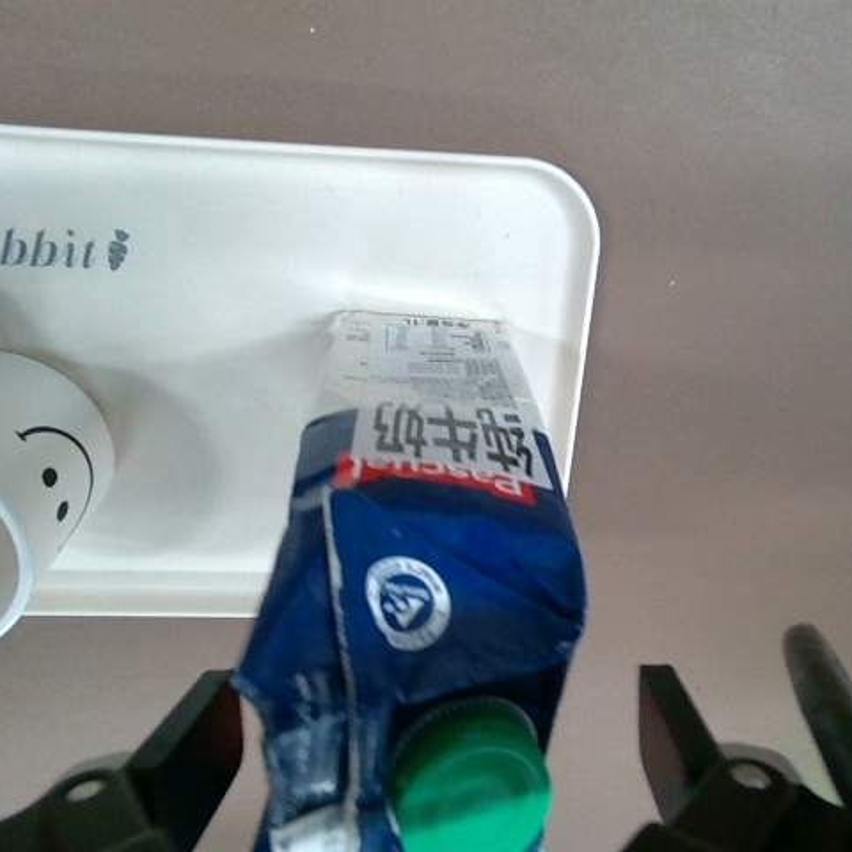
Relative to the gripper, how far over to the left or right is the cup located at [13, 451]? A rough figure will do.
0.15 meters to the left
Estimate how far from the lens the cup located at [13, 451] is. A rough figure will do.
0.24 meters
